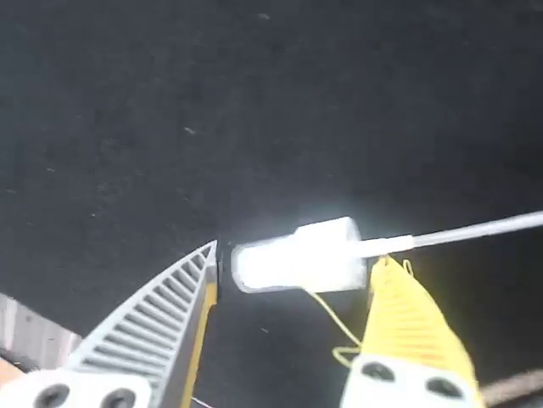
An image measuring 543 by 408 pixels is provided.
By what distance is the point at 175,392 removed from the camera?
84 mm

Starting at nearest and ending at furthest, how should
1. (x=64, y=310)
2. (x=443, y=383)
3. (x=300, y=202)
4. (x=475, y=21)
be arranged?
(x=443, y=383)
(x=475, y=21)
(x=300, y=202)
(x=64, y=310)

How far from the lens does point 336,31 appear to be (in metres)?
0.13

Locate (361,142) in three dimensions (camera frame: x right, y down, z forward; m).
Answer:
(0.034, -0.019, 0.133)

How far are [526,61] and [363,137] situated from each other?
51 mm

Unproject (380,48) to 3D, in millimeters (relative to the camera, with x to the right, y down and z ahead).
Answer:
(38, -48, 123)

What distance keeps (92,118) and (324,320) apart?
0.13 meters

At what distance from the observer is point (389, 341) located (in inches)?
3.53

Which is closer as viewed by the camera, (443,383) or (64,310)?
(443,383)

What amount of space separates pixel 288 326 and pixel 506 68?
122 mm

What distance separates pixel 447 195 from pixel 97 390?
11.4 centimetres

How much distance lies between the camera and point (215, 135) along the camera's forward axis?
0.15 metres

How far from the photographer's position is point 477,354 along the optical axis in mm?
143

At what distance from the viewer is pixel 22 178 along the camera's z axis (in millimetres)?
188

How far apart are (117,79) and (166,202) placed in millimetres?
54

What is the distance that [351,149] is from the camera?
134 mm

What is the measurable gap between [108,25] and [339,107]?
0.10 m

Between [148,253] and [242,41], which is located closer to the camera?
[242,41]

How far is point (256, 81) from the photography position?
139 millimetres

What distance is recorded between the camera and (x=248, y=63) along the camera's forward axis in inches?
5.44

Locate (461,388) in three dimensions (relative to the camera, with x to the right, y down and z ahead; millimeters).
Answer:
(36, 34, 70)

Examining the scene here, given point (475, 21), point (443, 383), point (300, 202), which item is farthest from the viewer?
point (300, 202)

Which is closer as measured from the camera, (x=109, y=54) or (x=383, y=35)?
(x=383, y=35)
